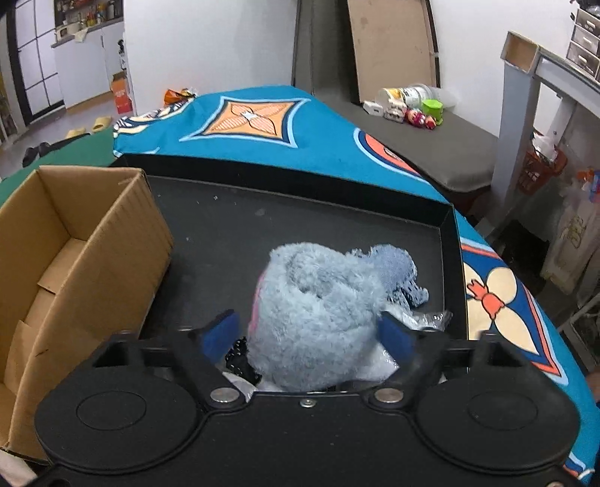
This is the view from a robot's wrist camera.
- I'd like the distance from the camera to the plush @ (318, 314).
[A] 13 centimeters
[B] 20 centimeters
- [A] 13 centimeters
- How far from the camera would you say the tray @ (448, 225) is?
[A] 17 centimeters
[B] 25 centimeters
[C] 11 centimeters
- [B] 25 centimeters
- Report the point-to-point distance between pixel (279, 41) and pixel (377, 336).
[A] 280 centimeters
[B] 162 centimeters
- [B] 162 centimeters
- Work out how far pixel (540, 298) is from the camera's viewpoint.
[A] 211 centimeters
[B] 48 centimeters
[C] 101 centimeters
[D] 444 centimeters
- [B] 48 centimeters
